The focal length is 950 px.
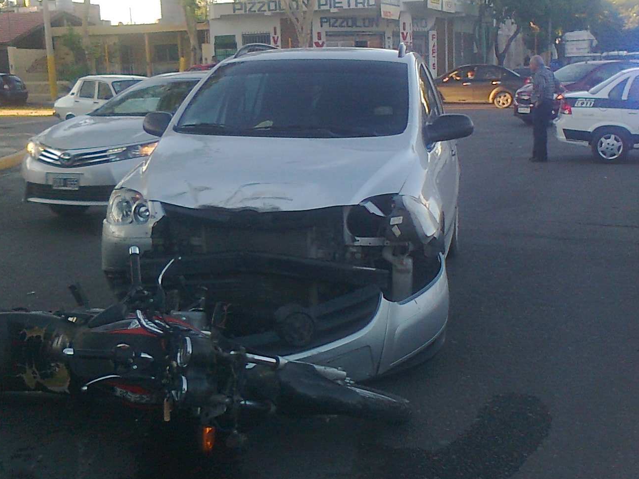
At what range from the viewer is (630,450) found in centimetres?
431

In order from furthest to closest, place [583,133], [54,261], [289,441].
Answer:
[583,133] > [54,261] > [289,441]

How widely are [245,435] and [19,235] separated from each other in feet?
20.0

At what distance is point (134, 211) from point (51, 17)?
56.9m

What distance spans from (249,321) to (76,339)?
96 cm

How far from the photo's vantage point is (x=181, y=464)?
165 inches

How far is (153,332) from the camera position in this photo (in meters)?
3.71

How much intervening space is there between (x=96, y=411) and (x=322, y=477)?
1340 mm

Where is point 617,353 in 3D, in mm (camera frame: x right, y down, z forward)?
(1813, 692, 5736)

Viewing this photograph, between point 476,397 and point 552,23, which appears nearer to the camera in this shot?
point 476,397

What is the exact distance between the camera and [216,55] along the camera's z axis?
45165 mm

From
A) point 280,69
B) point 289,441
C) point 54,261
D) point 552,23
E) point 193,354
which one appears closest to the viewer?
point 193,354

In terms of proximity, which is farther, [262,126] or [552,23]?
[552,23]

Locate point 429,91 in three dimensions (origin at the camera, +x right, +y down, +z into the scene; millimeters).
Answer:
(872, -1169, 7520)

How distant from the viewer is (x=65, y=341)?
158 inches

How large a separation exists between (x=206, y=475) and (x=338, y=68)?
3390 mm

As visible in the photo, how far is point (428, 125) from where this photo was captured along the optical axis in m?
6.29

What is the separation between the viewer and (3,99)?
125 ft

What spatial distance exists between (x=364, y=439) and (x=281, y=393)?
68cm

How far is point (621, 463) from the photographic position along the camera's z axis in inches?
165

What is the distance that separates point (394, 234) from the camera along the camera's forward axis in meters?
4.85

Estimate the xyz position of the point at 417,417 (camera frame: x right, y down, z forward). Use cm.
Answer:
(49, 89, 471)

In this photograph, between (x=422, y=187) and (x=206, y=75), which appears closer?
(x=422, y=187)
